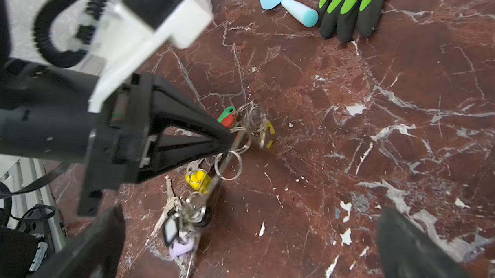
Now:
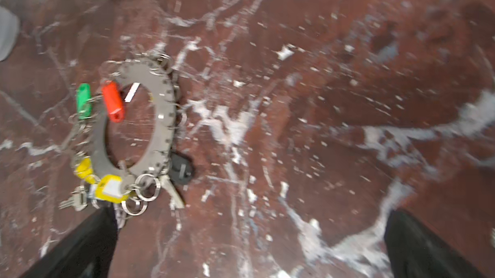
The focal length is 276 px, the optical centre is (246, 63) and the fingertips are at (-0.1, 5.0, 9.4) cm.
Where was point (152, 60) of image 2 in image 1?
[347, 115]
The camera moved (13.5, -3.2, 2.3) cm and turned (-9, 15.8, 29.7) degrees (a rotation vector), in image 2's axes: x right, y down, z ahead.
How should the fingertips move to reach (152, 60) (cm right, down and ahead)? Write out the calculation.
Match in image 1: (347, 115)
Lens distortion: small
With the camera's turn undone = (347, 115) rotated by (9, -15.8, -29.7) degrees = (270, 37)
Disparity in x = 270 − 152 = 118 px
Pixels from centre = 270 − 246 = 24 px
Depth = (focal length × move right − pixels from centre × move ahead) ÷ disparity = (276 × 13.5 − 24 × 2.3) ÷ 118 = (3726 − 55.2) ÷ 118 = 3670.8 ÷ 118 = 31.1 cm
Right of the camera = (x − centre x) × depth ÷ focal length = (152 − 246) × 31.1 ÷ 276 = -10.6 cm
Down from the camera = (y − centre y) × depth ÷ focal length = (60 − 63) × 31.1 ÷ 276 = -0.3 cm
From the fingertips = (right, down, depth) − fingertips = (-10.6, -0.3, 31.1) − (-0.1, 5.0, 9.4) = (-10.5, -5.3, 21.7) cm
Would the fingertips close on that exact spot? no
